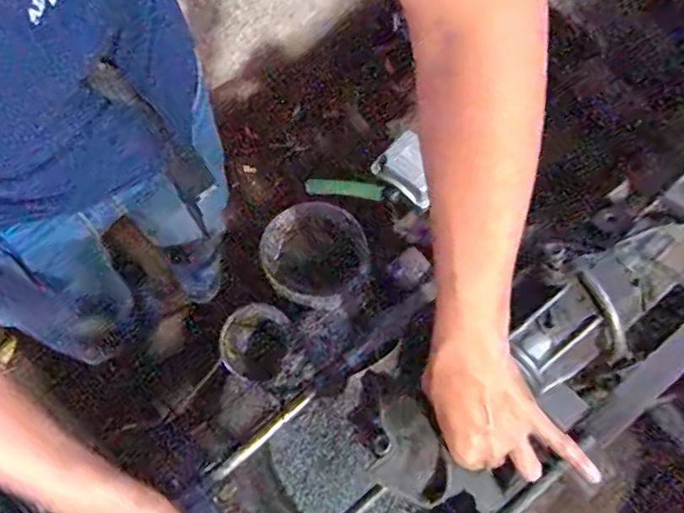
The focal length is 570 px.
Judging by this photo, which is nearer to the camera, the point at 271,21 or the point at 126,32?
the point at 126,32

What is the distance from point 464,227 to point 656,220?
0.855 ft

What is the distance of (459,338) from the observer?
39.8 cm

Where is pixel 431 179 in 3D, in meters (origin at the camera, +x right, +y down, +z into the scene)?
(0.059, -0.051, 0.376)

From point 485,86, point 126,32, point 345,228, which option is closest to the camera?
point 485,86

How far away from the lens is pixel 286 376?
59.6 cm

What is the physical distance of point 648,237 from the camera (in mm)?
519

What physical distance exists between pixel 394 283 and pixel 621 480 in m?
0.912

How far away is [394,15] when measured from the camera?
1.269 meters

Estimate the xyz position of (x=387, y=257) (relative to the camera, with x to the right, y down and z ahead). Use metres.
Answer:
(0.050, 0.001, 0.631)

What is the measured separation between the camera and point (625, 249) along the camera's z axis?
52.0 centimetres

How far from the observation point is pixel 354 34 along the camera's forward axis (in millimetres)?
1285

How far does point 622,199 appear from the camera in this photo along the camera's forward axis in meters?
0.551

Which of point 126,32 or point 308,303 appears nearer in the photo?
point 126,32

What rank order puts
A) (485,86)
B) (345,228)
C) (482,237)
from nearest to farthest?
(485,86)
(482,237)
(345,228)

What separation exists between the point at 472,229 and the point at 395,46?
3.400 feet

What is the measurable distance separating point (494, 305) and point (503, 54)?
0.165 metres

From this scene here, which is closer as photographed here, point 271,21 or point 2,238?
point 2,238

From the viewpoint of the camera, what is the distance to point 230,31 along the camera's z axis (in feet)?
3.651

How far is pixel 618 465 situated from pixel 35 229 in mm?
1212

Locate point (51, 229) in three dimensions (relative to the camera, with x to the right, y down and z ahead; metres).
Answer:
(-0.269, -0.025, 0.515)

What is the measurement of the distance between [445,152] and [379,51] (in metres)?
1.027

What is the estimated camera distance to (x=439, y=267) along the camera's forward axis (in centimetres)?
38.8
